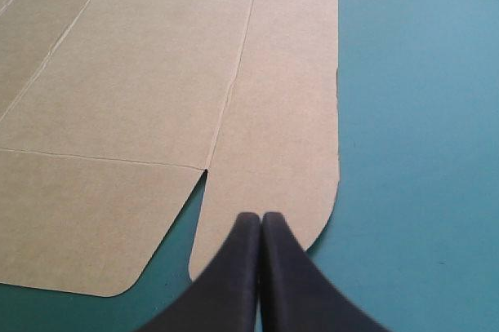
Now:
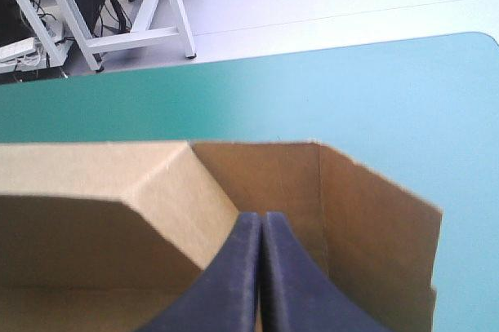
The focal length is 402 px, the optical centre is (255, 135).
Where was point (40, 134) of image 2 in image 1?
out of view
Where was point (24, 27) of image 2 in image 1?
out of view
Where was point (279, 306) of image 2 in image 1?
on the gripper
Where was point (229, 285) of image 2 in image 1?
on the gripper
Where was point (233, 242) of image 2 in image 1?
on the gripper
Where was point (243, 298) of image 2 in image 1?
on the gripper
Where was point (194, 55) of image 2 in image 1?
out of view
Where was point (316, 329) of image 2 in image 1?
on the gripper
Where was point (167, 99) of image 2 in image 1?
out of view
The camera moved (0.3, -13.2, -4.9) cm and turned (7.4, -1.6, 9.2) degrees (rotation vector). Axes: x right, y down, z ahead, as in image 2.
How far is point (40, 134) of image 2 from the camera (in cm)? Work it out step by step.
In image 1: out of view, so can't triangulate
Estimated depth ≈ 62.9 cm
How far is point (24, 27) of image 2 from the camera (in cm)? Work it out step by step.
In image 1: out of view, so can't triangulate
Estimated depth ≈ 178.5 cm
